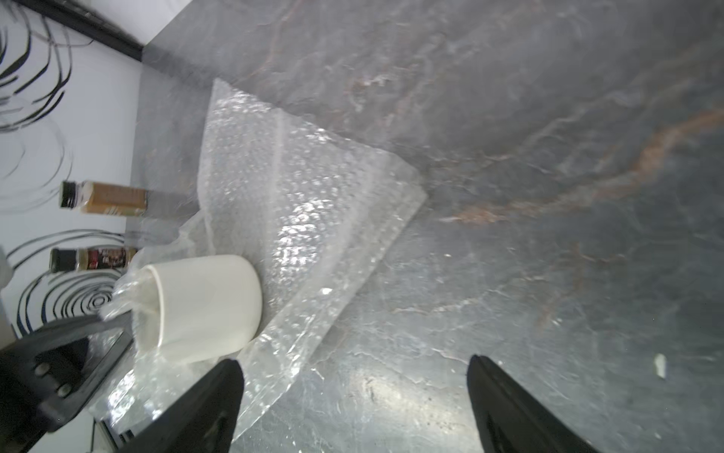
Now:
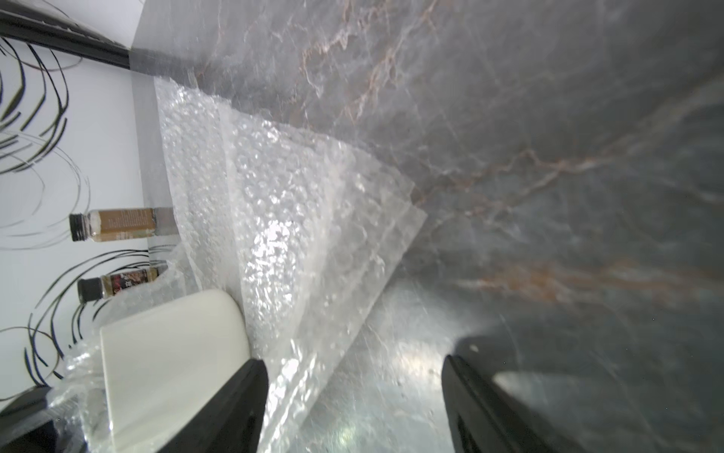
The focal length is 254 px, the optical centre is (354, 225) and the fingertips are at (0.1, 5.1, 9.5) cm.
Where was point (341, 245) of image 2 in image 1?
[366, 212]
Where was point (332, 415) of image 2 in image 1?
[341, 330]
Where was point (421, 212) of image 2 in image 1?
[423, 192]
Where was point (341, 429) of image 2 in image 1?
[349, 339]
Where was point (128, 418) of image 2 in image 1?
[174, 335]
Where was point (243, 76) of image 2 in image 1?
[291, 88]
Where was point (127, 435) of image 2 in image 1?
[170, 349]
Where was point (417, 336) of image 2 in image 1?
[413, 256]
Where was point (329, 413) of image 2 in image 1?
[338, 330]
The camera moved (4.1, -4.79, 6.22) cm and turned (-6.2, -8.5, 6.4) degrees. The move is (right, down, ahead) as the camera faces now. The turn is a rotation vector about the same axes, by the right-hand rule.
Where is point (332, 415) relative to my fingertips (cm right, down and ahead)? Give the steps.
Match in image 1: (341, 330)
Lens distortion: small
With the camera's turn undone = (341, 330) rotated by (6.2, 8.5, -6.4) degrees = (388, 298)
Shift in y = 298 − 415 = -117 px
Pixels from centre = 298 − 225 = 73 px
Depth = (focal length × move down − pixels from centre × move ahead) ÷ shift = (254 × (-4.79) − 73 × 6.22) ÷ (-117) = (-1216.66 − 454.06) ÷ (-117) = -1670.72 ÷ (-117) = 14.3 cm
Right of the camera ≈ -1.3 cm
Down from the camera ≈ 10.0 cm
Offset = (right, down, depth) − fingertips = (-1.3, 10.0, 14.3) − (0.1, 5.1, 9.5) = (-1.4, 4.9, 4.8) cm
Would the fingertips close on that exact spot? no
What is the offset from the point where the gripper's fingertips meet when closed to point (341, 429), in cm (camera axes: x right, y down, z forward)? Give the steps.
Match in image 1: (349, 339)
Lens distortion: small
With the camera's turn undone = (349, 339) rotated by (6.2, 8.5, -6.4) degrees = (397, 306)
Shift in y = 306 − 429 = -123 px
Pixels from centre = 306 − 225 = 81 px
Depth = (focal length × move down − pixels from centre × move ahead) ÷ shift = (254 × (-4.79) − 81 × 6.22) ÷ (-123) = (-1216.66 − 503.82) ÷ (-123) = -1720.48 ÷ (-123) = 14.0 cm
Right of the camera ≈ -0.7 cm
Down from the camera ≈ 10.5 cm
Offset = (right, down, depth) − fingertips = (-0.7, 10.5, 14.0) − (0.1, 5.1, 9.5) = (-0.8, 5.4, 4.5) cm
Would the fingertips close on that exact spot? no
